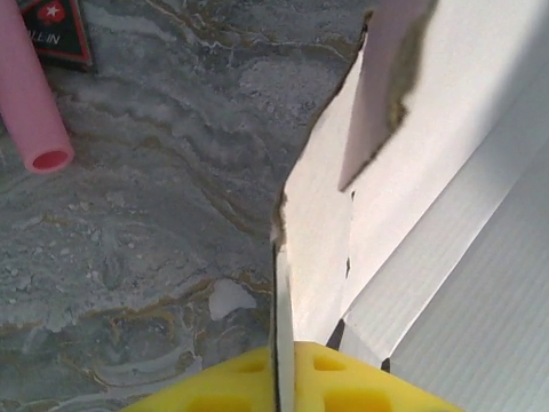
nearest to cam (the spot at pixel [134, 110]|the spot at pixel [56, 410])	The spot at pixel [56, 410]
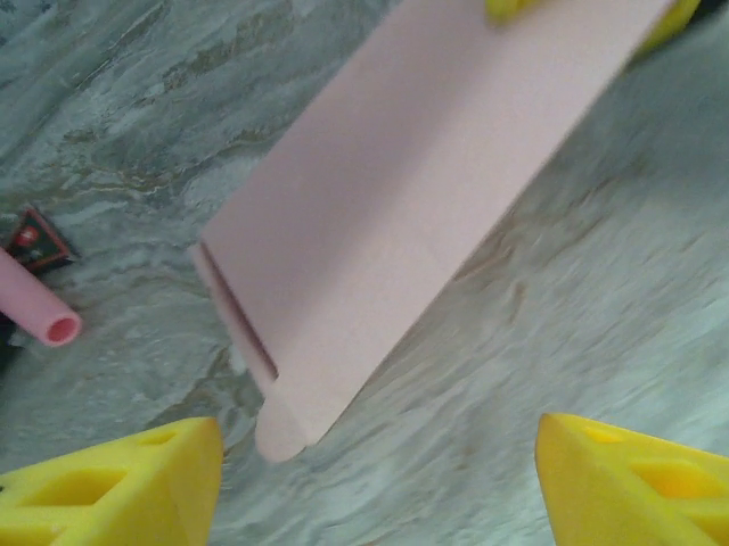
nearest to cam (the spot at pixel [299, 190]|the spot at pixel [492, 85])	The spot at pixel [492, 85]
